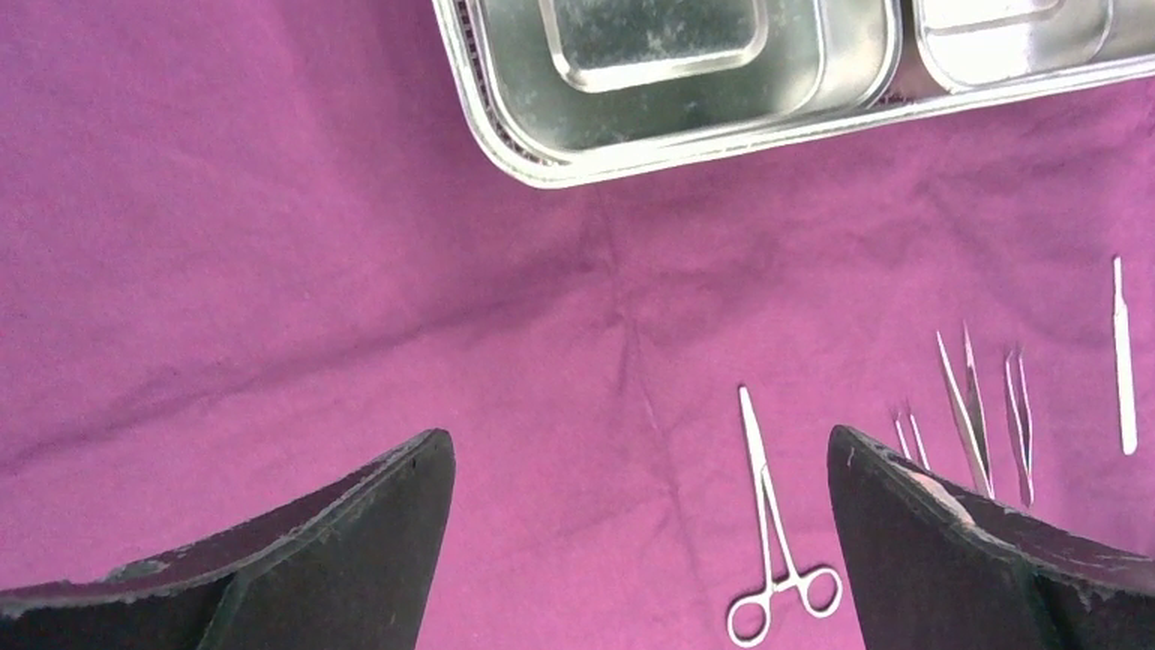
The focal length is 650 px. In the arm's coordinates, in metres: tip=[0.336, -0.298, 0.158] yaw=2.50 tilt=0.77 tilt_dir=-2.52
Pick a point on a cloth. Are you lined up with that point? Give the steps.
Cloth: pixel (297, 291)
Where the gripper would land, going straight down: (549, 356)
Gap right in the image ≈ -0.097 m
Gap up in the image ≈ 0.030 m
Image right, in the arm's axes = (cos(yaw), sin(yaw)) = (cos(2.50), sin(2.50)) = (-0.801, 0.598)
Image up, in the arm's axes = (-sin(yaw), cos(yaw)) = (-0.598, -0.801)
Move = gap right × image right + gap up × image up = -0.097 × (-0.801, 0.598) + 0.030 × (-0.598, -0.801) = (0.060, -0.082) m
New position = tip + move = (0.336, -0.298) + (0.060, -0.082) = (0.396, -0.380) m
Length of the move = √(0.060² + (-0.082)²) = 0.102 m
Lined up (within 0.02 m)? 0.102 ≥ 0.02, so no
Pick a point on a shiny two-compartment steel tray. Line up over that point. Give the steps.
Shiny two-compartment steel tray: pixel (615, 89)
Where the gripper would land, going straight down: (549, 356)
Gap right in the image ≈ 0.029 m
Gap up in the image ≈ 0.110 m
Image right, in the arm's axes = (cos(yaw), sin(yaw)) = (cos(2.50), sin(2.50)) = (-0.801, 0.598)
Image up, in the arm's axes = (-sin(yaw), cos(yaw)) = (-0.598, -0.801)
Move = gap right × image right + gap up × image up = 0.029 × (-0.801, 0.598) + 0.110 × (-0.598, -0.801) = (-0.089, -0.071) m
New position = tip + move = (0.336, -0.298) + (-0.089, -0.071) = (0.247, -0.369) m
Length of the move = √((-0.089)² + (-0.071)²) = 0.114 m
Lined up before the move (within 0.02 m)? 0.114 ≥ 0.02, so no
